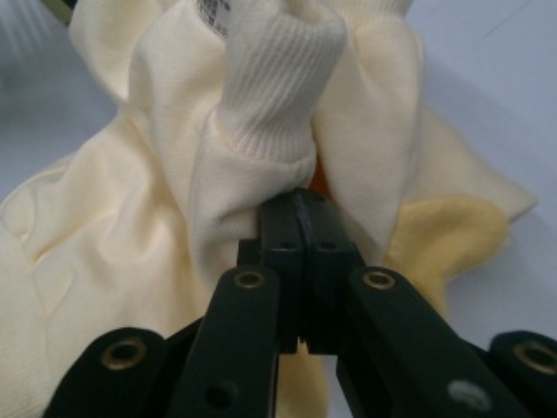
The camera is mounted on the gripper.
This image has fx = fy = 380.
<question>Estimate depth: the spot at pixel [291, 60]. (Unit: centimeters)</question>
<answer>approximately 8.2 cm</answer>
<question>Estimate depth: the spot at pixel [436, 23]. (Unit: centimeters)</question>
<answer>approximately 19.9 cm</answer>
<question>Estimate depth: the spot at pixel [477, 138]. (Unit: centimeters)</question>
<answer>approximately 17.0 cm</answer>
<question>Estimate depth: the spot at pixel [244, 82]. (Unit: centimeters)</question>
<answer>approximately 8.6 cm</answer>
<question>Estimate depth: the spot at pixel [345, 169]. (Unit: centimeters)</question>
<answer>approximately 11.1 cm</answer>
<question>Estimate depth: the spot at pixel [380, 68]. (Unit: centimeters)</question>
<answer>approximately 10.9 cm</answer>
